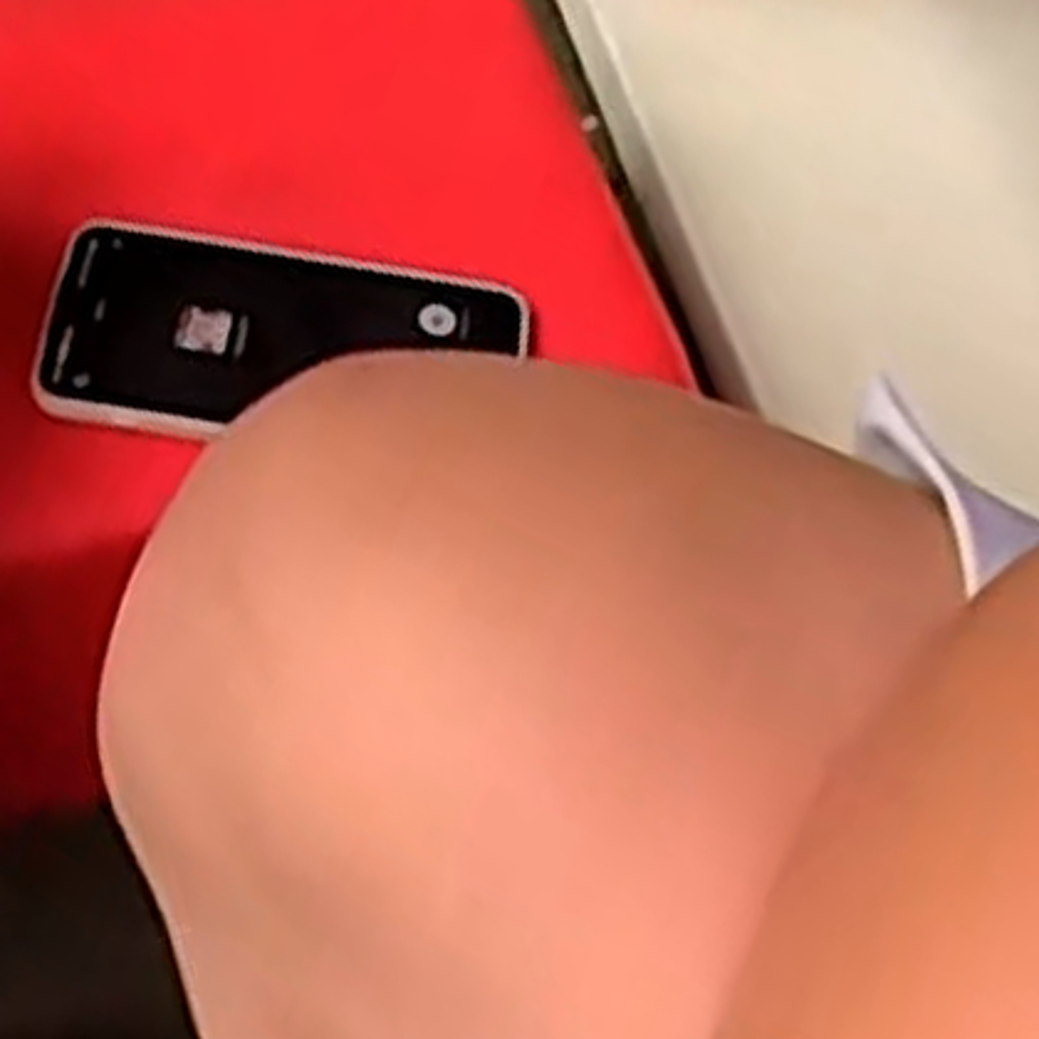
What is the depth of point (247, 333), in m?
0.64
